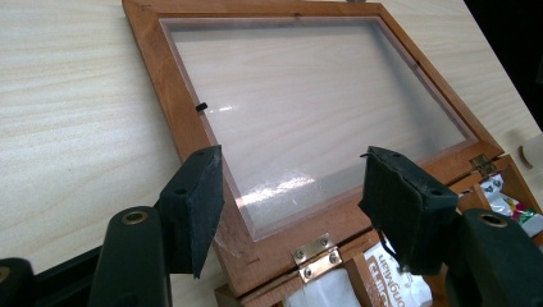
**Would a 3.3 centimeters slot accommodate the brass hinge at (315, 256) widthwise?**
yes

